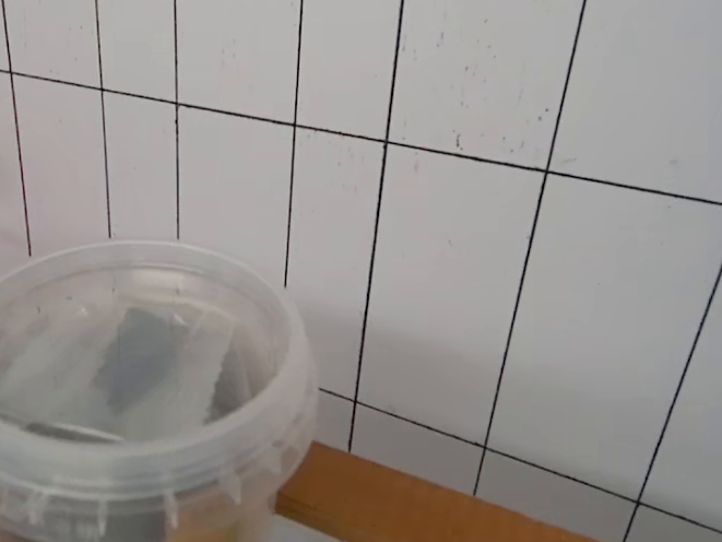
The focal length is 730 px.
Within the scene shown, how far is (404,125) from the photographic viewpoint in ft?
1.281

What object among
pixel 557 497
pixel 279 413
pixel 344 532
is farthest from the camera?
pixel 557 497

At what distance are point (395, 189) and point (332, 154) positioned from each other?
0.127 feet

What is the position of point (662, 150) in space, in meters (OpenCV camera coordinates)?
(0.124, -0.049, 0.358)

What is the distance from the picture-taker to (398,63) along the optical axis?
37.8 centimetres

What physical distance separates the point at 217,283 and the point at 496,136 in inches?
9.95

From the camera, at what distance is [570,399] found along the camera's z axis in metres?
0.426

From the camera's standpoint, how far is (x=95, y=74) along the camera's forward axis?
1.450 ft

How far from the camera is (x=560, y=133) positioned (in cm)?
36.8

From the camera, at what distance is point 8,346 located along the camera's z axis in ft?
0.418

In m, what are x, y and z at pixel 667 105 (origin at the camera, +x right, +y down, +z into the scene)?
(0.124, -0.066, 0.349)

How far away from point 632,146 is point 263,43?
18.4 cm

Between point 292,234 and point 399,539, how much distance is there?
0.278 metres

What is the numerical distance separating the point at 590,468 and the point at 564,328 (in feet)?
0.263

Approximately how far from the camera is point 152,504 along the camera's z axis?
0.360 ft

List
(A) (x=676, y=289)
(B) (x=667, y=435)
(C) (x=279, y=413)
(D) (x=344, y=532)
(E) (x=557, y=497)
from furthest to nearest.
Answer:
(E) (x=557, y=497), (B) (x=667, y=435), (A) (x=676, y=289), (D) (x=344, y=532), (C) (x=279, y=413)

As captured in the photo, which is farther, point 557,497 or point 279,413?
point 557,497

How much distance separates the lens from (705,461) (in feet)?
1.367

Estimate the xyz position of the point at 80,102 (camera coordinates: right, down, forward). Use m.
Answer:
(-0.186, -0.105, 0.455)

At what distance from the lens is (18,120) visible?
0.482 metres

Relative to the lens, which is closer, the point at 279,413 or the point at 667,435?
the point at 279,413

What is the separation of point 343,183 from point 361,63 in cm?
6.3

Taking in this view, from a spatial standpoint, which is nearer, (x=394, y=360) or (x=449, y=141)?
(x=449, y=141)
